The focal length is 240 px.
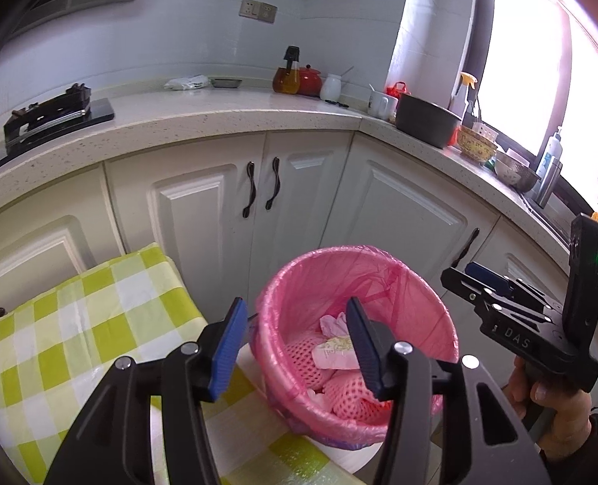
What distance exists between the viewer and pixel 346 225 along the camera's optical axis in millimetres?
751

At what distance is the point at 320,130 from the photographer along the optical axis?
0.510 meters

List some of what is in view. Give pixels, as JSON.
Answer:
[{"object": "green-checked tablecloth", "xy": [86, 318]}]

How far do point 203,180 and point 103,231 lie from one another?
19.7 centimetres

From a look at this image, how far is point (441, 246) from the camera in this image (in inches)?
21.14

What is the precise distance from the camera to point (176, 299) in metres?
0.279

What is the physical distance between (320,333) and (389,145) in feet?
1.569

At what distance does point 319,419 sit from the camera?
0.145 m

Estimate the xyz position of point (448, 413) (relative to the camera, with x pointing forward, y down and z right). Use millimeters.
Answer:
(53, 58, 51)

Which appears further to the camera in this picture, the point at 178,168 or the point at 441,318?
the point at 178,168

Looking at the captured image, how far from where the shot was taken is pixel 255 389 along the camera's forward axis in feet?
0.714

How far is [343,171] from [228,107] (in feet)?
1.410

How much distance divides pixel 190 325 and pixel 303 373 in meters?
0.172

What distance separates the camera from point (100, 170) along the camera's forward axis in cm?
22.9

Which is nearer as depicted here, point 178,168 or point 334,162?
point 178,168

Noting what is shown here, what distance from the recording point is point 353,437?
13.7 centimetres

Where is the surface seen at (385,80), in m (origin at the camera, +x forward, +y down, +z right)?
(0.647, -0.567, 0.303)
